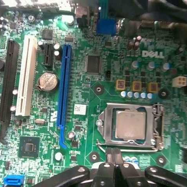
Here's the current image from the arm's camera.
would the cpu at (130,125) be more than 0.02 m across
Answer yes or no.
Yes.
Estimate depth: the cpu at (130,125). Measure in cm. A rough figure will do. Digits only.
17
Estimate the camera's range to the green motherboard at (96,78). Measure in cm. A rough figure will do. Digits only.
18
